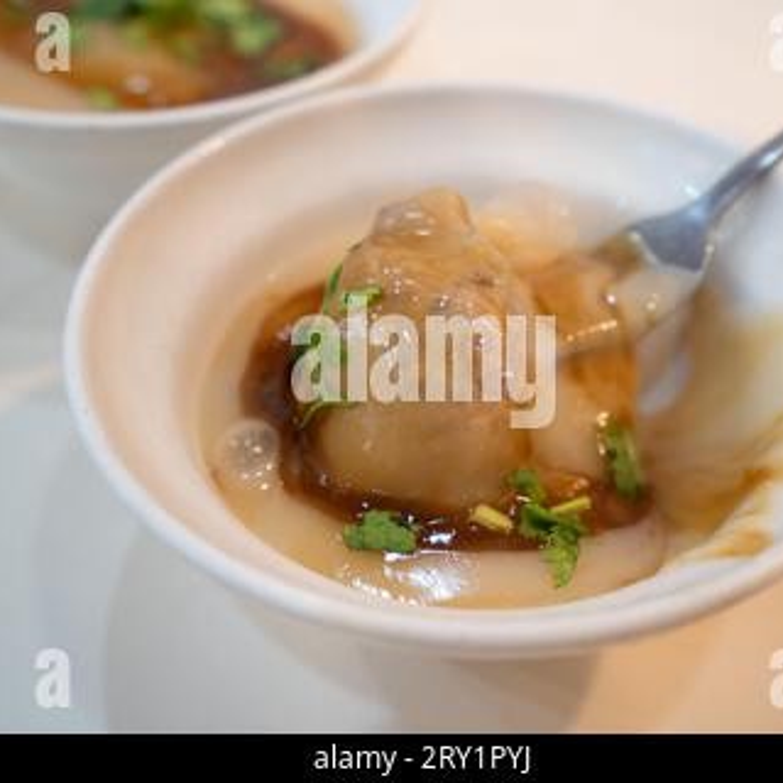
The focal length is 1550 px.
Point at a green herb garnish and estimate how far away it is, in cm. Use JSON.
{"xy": [551, 524], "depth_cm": 22.5}
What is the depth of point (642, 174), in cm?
26.1
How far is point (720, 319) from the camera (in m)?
0.25
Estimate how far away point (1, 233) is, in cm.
29.9
